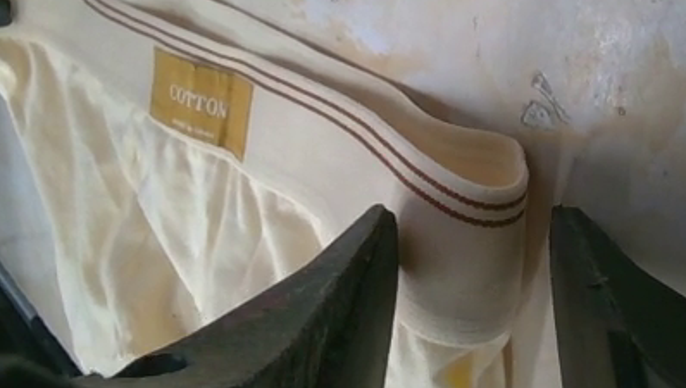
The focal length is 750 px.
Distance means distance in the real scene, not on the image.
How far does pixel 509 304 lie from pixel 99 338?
0.689 ft

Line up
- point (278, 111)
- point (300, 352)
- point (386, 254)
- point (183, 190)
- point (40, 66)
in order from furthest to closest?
point (40, 66) → point (183, 190) → point (278, 111) → point (386, 254) → point (300, 352)

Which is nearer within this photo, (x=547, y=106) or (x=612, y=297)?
(x=612, y=297)

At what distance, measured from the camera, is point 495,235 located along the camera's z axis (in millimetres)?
150

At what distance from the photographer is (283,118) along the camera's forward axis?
206mm

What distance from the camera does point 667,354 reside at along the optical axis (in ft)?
0.24

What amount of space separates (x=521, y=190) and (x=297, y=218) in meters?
0.08

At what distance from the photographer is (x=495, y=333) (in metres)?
0.16

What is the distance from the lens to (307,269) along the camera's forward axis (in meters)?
0.11

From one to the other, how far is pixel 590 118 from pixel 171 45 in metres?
0.15

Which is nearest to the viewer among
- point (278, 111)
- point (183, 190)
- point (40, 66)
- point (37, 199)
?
point (278, 111)

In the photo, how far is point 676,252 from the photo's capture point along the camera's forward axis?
0.424ft

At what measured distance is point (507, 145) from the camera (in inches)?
5.96

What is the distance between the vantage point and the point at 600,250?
110 millimetres

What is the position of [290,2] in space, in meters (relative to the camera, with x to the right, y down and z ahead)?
(-0.014, -0.052, 0.205)

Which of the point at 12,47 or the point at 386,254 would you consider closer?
the point at 386,254

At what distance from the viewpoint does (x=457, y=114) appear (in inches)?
6.51

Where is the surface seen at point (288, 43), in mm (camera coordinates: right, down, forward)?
(-14, -41, 207)

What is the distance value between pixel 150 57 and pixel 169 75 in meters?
0.01

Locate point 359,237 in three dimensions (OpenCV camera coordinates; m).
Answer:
(0.003, 0.007, 0.126)

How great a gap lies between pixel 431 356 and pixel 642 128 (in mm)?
71
